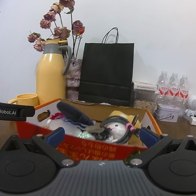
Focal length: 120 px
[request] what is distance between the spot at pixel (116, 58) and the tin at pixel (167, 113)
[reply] Measured in 3D, the distance from the spot at pixel (116, 58) to the tin at pixel (167, 113) is 32.9 cm.
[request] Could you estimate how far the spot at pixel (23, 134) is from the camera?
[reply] In this image, the depth of the spot at pixel (23, 134) is roughly 22.5 cm.
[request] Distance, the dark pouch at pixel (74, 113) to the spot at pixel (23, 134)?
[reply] In the real scene, the dark pouch at pixel (74, 113) and the spot at pixel (23, 134) are separated by 13.7 cm, point to point.
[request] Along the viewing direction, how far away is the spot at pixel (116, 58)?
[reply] Relative to the camera, the spot at pixel (116, 58) sits at a depth of 49.9 cm.
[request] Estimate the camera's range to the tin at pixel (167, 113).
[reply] The tin at pixel (167, 113) appears at a camera distance of 44.3 cm.
